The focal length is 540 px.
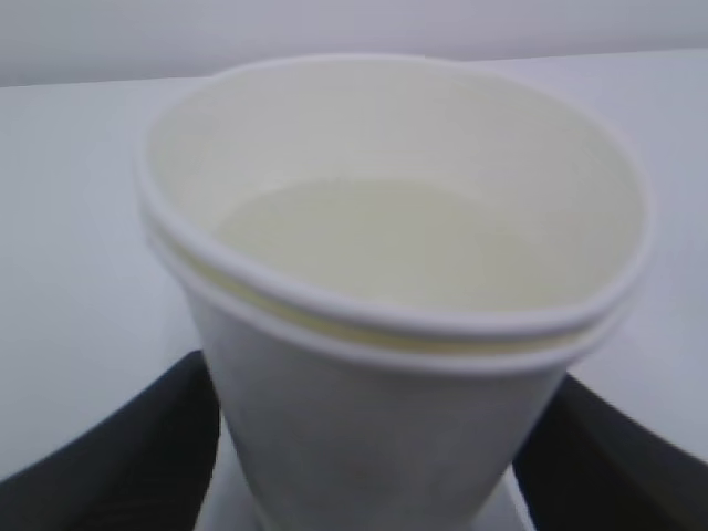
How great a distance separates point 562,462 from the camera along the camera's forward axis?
8.8 centimetres

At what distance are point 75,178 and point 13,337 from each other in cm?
9.4

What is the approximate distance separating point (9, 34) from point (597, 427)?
0.379m

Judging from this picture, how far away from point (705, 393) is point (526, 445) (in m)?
0.078

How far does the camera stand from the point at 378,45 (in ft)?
1.268

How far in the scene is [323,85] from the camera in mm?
117

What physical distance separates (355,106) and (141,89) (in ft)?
0.797

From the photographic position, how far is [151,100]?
1.008ft

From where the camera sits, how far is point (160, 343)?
0.519 ft

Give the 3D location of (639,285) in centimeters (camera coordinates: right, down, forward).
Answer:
(9.6, 1.3, 18.5)

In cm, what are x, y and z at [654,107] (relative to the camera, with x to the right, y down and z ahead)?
(17.2, -8.0, 31.4)

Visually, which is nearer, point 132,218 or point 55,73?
point 132,218

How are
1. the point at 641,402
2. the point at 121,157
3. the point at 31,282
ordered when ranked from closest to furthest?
the point at 641,402 < the point at 31,282 < the point at 121,157

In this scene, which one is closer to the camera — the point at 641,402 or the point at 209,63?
the point at 641,402

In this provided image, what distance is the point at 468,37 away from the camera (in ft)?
1.303

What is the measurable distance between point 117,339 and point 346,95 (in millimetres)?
98

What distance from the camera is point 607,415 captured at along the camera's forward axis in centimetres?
8.7

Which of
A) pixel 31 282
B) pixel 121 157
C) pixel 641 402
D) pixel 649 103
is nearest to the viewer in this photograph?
pixel 641 402

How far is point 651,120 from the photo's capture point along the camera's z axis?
0.300m

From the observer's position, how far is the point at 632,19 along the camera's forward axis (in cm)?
41.8

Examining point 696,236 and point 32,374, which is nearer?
point 32,374

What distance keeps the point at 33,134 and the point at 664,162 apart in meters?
0.301

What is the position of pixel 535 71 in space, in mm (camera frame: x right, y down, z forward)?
(120, -116, 361)
